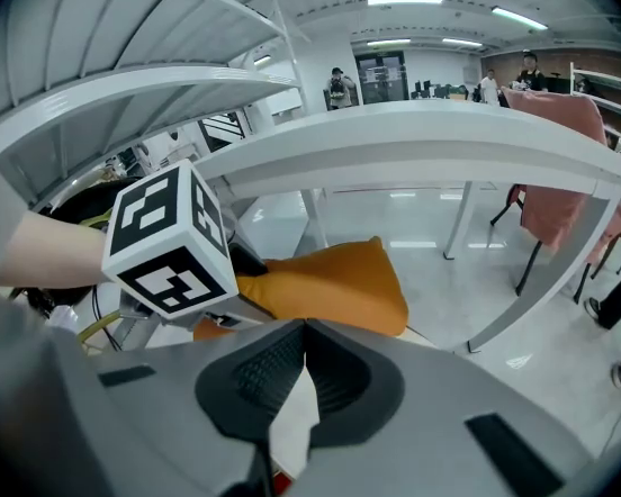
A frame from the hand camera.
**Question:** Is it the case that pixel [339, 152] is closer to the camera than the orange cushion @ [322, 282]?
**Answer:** yep

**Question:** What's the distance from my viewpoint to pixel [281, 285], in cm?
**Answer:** approximately 22.0 cm

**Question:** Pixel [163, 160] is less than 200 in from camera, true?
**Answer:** yep

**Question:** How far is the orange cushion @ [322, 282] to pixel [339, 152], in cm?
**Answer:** approximately 15.6 cm

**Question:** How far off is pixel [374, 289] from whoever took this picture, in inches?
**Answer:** approximately 8.7 in

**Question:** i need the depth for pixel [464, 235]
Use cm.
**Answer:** approximately 66.0 cm

